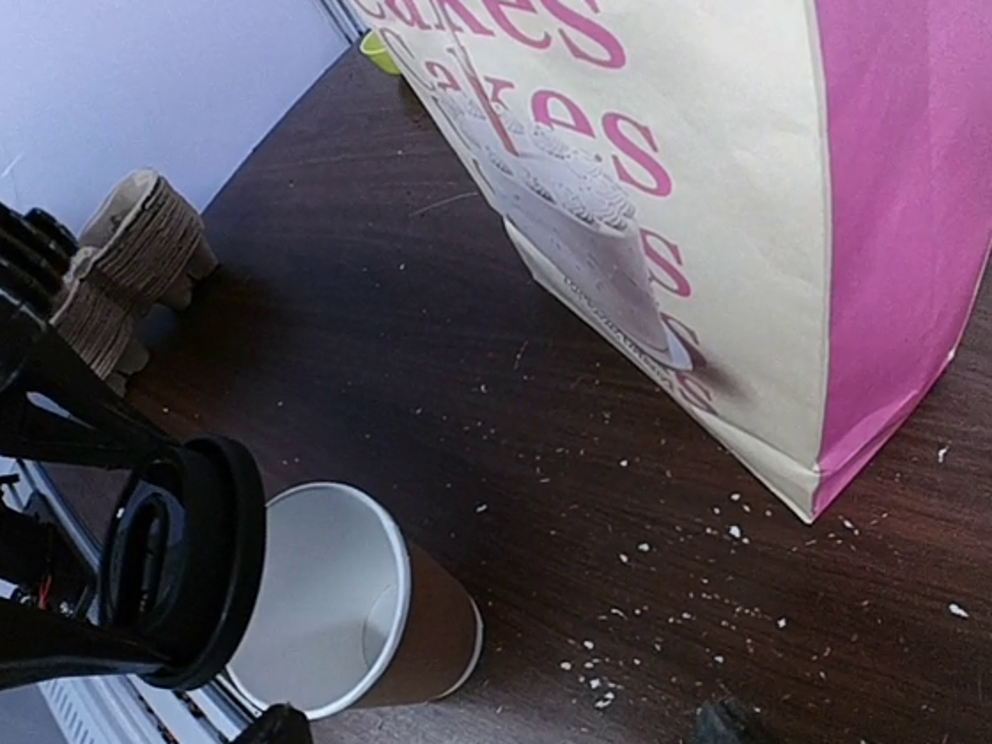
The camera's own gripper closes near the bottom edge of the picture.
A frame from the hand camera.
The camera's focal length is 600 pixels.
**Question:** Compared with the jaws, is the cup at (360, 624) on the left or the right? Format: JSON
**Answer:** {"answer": "left"}

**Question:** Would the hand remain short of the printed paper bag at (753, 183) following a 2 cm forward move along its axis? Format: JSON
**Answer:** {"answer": true}

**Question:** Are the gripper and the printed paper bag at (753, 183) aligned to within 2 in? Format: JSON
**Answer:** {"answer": false}

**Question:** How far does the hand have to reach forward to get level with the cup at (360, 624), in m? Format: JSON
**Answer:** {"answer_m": 0.15}

